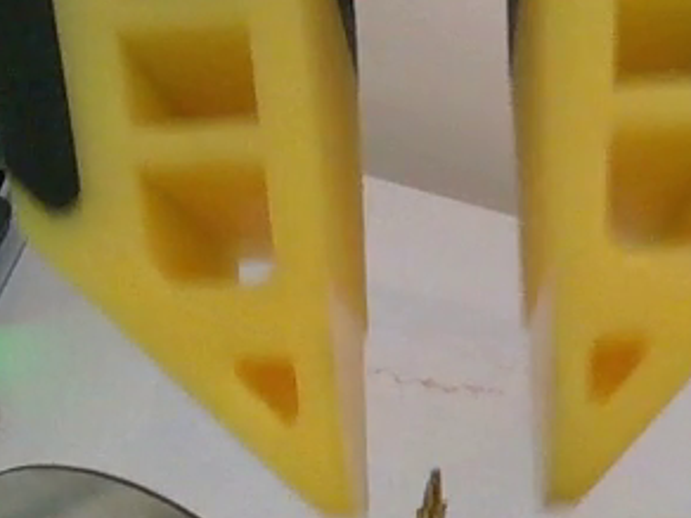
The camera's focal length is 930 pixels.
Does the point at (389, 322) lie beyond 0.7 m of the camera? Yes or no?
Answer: no
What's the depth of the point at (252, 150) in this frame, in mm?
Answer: It's roughly 75 mm from the lens.
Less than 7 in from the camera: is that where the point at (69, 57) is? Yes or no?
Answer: yes
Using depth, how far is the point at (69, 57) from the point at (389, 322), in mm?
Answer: roughly 403 mm
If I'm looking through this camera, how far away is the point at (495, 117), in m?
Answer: 0.648 m from the camera.
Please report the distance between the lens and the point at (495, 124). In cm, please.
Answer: I'd estimate 65.1 cm.
